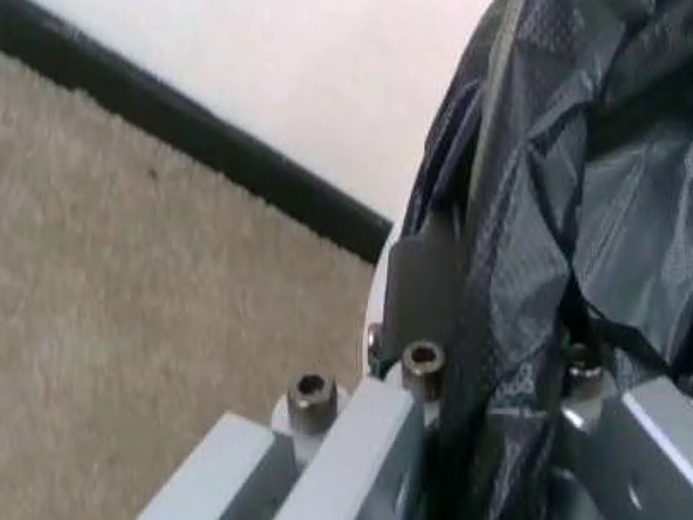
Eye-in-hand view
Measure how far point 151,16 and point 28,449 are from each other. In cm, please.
I get 25.5 cm.
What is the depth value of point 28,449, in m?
Close to 0.406 m.
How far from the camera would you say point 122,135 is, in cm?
It's about 53.0 cm away.
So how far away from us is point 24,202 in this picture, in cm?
Looks like 46.8 cm.
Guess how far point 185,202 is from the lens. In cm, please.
Somewhere near 53.5 cm.
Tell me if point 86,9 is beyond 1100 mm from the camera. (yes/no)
No.
